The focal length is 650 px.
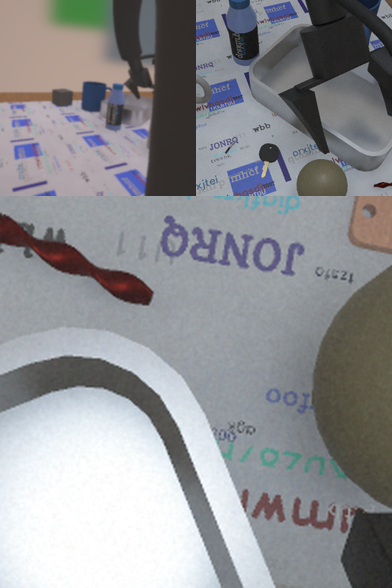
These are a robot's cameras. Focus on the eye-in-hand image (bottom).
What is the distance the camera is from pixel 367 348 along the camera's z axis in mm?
140

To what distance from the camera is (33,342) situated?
0.130m

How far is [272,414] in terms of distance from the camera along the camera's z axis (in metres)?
0.185

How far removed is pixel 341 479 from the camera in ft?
0.608

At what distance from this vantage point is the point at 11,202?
0.184 meters

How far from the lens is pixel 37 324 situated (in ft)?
0.591

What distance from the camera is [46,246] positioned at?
178mm

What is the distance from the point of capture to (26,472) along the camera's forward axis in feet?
0.563

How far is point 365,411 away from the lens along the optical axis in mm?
140

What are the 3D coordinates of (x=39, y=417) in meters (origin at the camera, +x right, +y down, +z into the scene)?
(-0.043, 0.007, 0.174)
